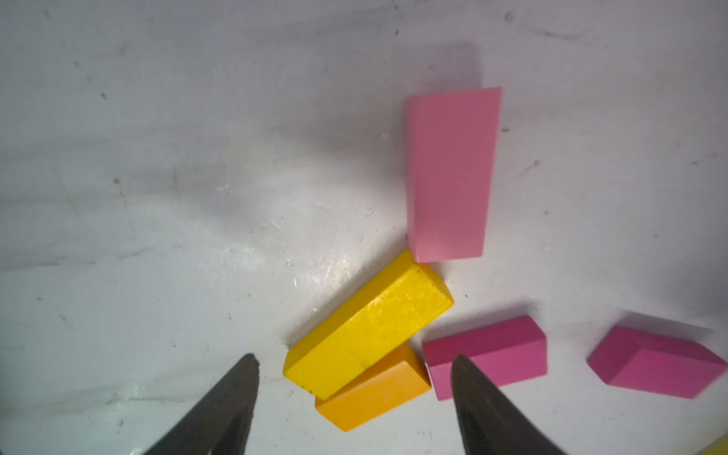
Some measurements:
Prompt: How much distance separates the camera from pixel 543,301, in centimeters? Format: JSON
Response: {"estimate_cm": 13.2}

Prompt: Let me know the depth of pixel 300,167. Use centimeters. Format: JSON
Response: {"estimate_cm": 10.4}

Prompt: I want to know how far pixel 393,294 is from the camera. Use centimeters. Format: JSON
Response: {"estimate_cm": 11.2}

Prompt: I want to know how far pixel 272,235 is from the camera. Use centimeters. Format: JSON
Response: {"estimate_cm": 11.6}

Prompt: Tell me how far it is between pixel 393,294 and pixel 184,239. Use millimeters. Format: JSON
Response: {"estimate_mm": 96}

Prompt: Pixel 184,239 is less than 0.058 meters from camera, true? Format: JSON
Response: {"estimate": false}

